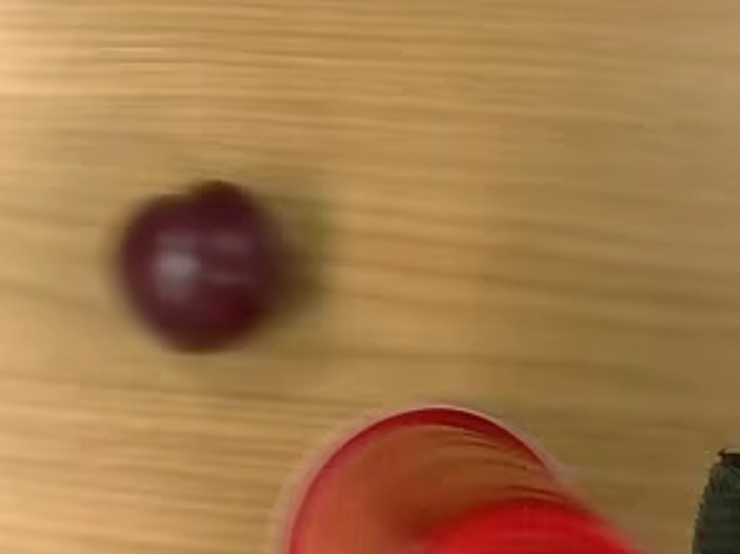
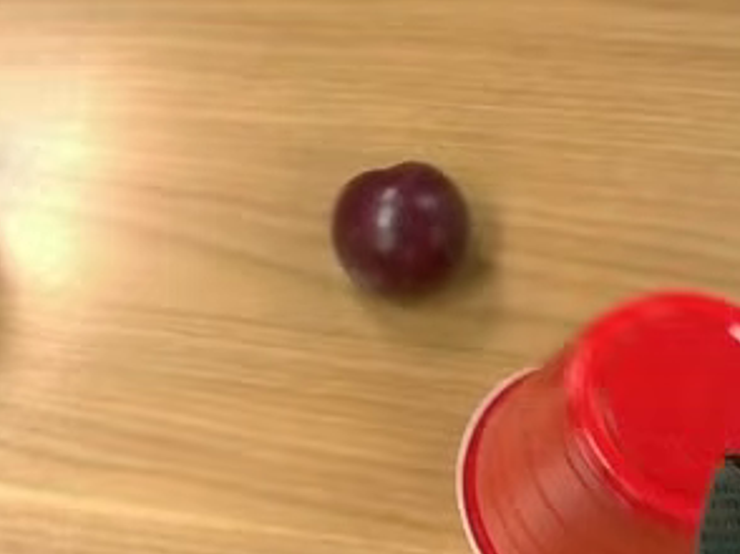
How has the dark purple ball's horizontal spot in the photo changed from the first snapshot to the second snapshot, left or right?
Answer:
right
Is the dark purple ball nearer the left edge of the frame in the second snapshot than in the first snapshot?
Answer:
no
